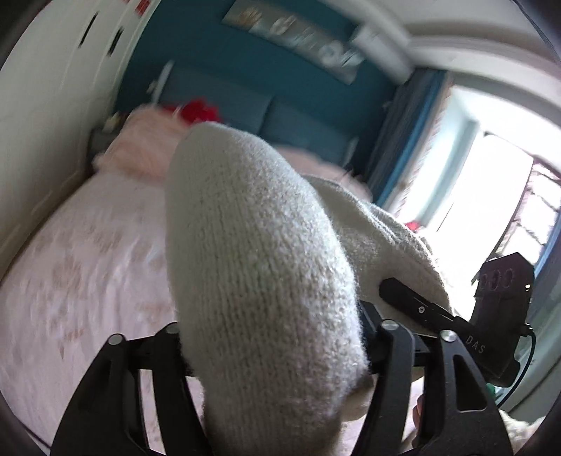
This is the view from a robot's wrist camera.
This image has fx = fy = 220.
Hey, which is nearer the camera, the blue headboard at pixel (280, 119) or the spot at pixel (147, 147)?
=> The spot at pixel (147, 147), I think.
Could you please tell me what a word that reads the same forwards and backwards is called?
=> A word that reads the same forwards and backwards is called a palindrome.
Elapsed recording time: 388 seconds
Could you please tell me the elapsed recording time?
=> The elapsed recording time is 388 seconds.
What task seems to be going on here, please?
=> Handling or folding a garment
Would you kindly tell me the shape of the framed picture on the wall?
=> Rectangular
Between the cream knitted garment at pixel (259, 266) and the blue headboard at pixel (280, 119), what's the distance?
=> Roughly 1902 millimetres in a straight line.
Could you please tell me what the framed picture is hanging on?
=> The framed picture is hanging on the dark teal wall.
